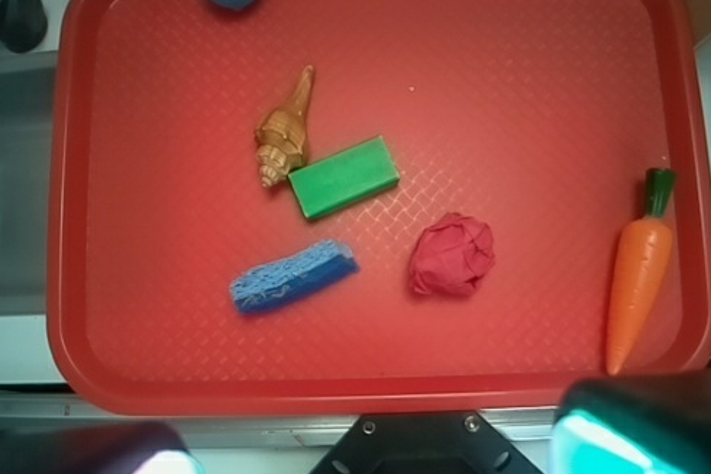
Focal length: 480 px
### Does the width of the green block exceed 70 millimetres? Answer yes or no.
No.

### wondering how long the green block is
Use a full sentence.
The actual length of the green block is close to 61 millimetres.

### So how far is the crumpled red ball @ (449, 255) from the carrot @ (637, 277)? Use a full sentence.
Taking depth into account, the crumpled red ball and the carrot are 115 millimetres apart.

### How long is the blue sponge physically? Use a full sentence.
Based on the photo, the length of the blue sponge is estimated at 72 millimetres.

